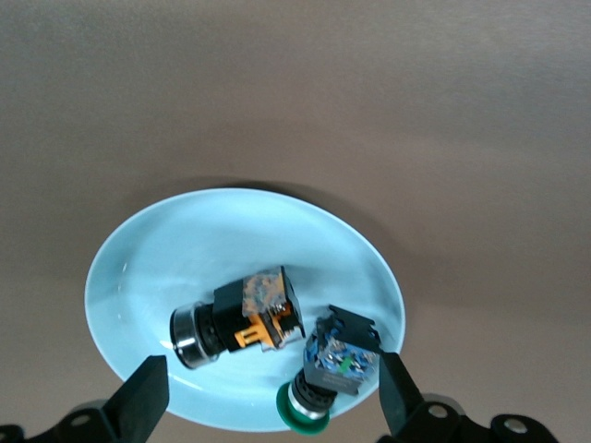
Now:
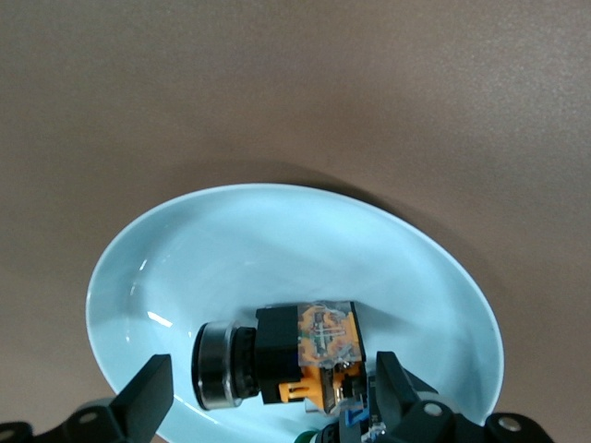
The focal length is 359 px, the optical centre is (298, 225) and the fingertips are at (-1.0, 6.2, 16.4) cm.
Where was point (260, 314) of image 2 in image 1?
[216, 292]
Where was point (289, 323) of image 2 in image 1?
[236, 292]
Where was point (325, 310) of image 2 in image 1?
[263, 276]
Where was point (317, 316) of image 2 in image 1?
[257, 282]
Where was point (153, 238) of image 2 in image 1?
[127, 247]
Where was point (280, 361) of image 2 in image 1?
[231, 317]
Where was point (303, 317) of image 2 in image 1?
[247, 285]
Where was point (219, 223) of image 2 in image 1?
[170, 228]
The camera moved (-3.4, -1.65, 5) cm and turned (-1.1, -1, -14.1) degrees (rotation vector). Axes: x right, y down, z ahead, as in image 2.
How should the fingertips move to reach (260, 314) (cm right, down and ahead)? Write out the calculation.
In image 1: (216, 292)
Lens distortion: small
Without the rotation = (216, 292) rotated by (1.1, 1, 14.1) degrees = (210, 264)
Shift in x = 210 − 260 = -50 px
Pixels from centre = 210 − 298 = -88 px
Depth = (focal length × move right − pixels from centre × move ahead) ÷ shift = (359 × (-3.4) − (-88) × 5) ÷ (-50) = (-1220.6 − (-440)) ÷ (-50) = -780.6 ÷ (-50) = 15.6 cm
Right of the camera = (x − centre x) × depth ÷ focal length = (260 − 298) × 15.6 ÷ 359 = -1.7 cm
Down from the camera = (y − centre y) × depth ÷ focal length = (314 − 225) × 15.6 ÷ 359 = 3.9 cm
From the fingertips = (right, down, depth) − fingertips = (-1.7, 3.9, 15.6) − (-1.0, 6.2, 16.4) = (-0.7, -2.3, -0.8) cm
Between the fingers? no
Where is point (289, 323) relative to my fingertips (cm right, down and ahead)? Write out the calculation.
In image 1: (236, 292)
Lens distortion: small
Without the rotation = (236, 292) rotated by (1.1, 1, 14.1) degrees = (229, 269)
Shift in x = 229 − 289 = -60 px
Pixels from centre = 229 − 298 = -69 px
Depth = (focal length × move right − pixels from centre × move ahead) ÷ shift = (359 × (-3.4) − (-69) × 5) ÷ (-60) = (-1220.6 − (-345)) ÷ (-60) = -875.6 ÷ (-60) = 14.6 cm
Right of the camera = (x − centre x) × depth ÷ focal length = (289 − 298) × 14.6 ÷ 359 = -0.4 cm
Down from the camera = (y − centre y) × depth ÷ focal length = (323 − 225) × 14.6 ÷ 359 = 4.0 cm
From the fingertips = (right, down, depth) − fingertips = (-0.4, 4.0, 14.6) − (-1.0, 6.2, 16.4) = (0.6, -2.2, -1.8) cm
Between the fingers? no
